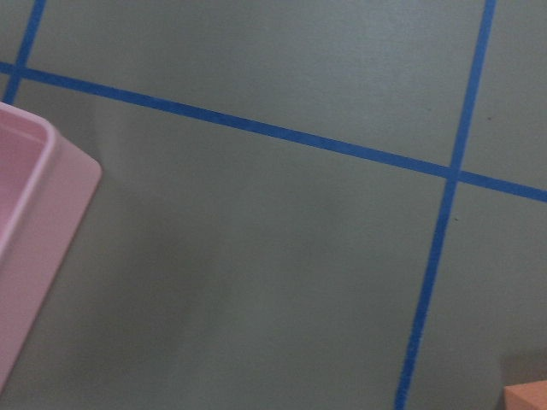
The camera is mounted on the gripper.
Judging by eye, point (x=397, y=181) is 34.7 cm from the camera.
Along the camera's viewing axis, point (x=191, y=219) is 33.9 cm out.
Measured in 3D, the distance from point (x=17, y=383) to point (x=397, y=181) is 36.1 cm.
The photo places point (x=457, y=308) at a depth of 33.9 cm.
